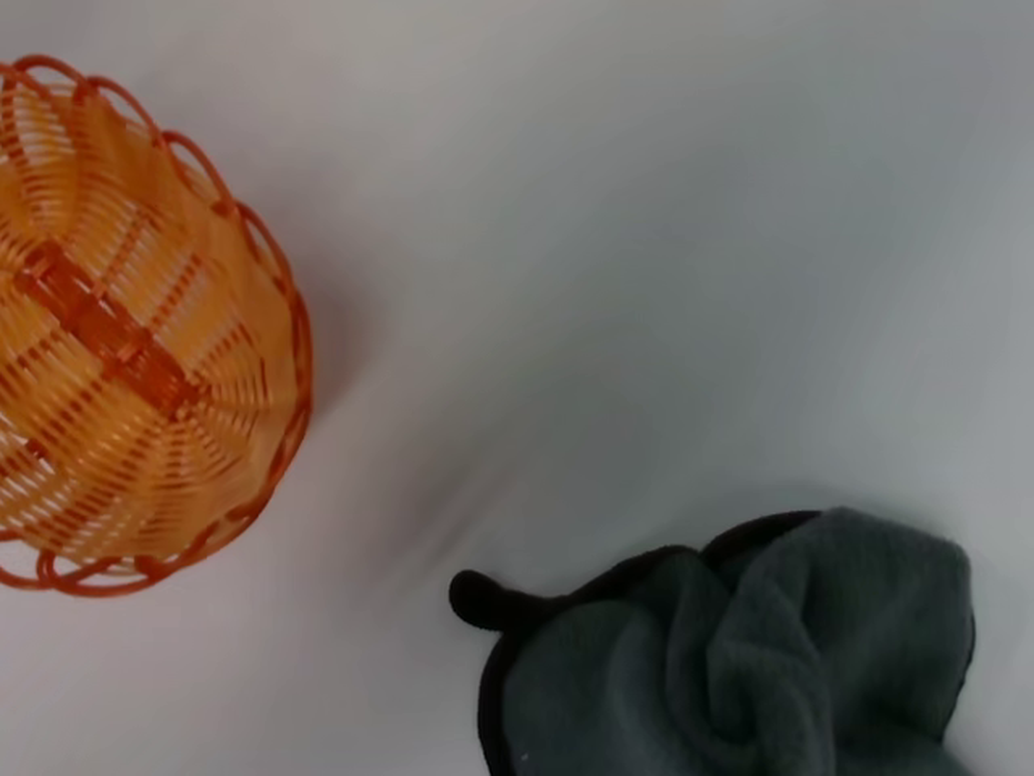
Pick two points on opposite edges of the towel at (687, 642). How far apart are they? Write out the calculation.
True size ~ 14.3 cm
Endpoints: (498, 642), (973, 642)
Apparent size = 973 - 498 = 475 px
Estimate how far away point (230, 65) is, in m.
0.340
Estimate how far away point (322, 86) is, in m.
0.337
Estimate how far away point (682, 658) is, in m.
0.264
